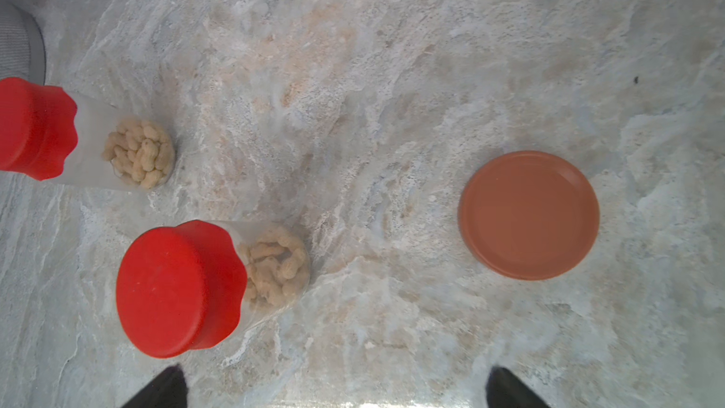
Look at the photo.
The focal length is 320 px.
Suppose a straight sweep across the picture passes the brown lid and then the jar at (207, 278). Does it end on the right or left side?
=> Left.
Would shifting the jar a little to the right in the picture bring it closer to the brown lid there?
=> Yes.
